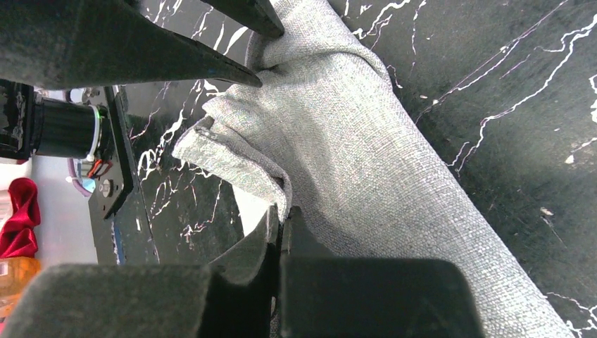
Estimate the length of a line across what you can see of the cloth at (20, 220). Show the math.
Real span ≈ 14.2 cm
Endpoints: (17, 256), (25, 178)
Apparent span = √((25 - 17)² + (256 - 178)²) = 78 px
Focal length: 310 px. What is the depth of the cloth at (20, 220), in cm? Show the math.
Depth = focal length × real span / apparent span = 310 × 14.2 / 78 = 56.4 cm
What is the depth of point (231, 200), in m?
0.200
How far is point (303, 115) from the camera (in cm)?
14.8
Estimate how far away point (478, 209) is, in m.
0.111
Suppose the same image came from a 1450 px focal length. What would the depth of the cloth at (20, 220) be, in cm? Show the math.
Depth = focal length × real span / apparent span = 1450 × 14.2 / 78 = 264.0 cm
